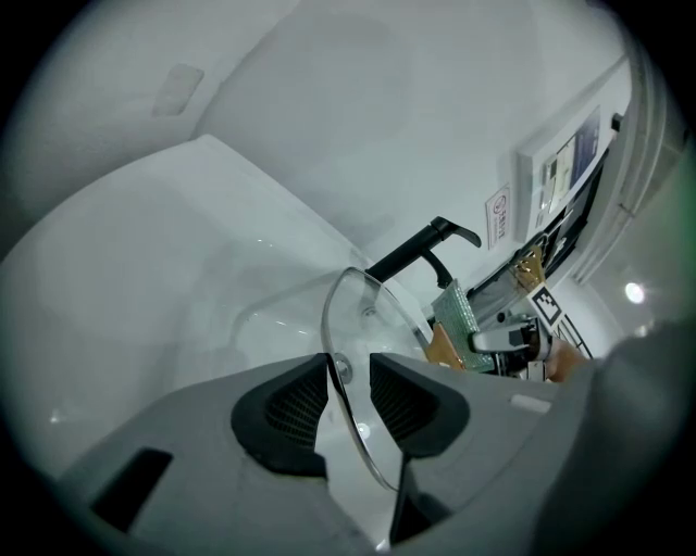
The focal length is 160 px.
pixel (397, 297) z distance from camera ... 17.3 inches
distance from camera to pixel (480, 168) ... 12.0 inches
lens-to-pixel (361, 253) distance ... 14.0 inches
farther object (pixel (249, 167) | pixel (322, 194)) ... pixel (322, 194)
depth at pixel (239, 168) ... 6.3 inches
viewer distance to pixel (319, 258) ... 8.5 inches
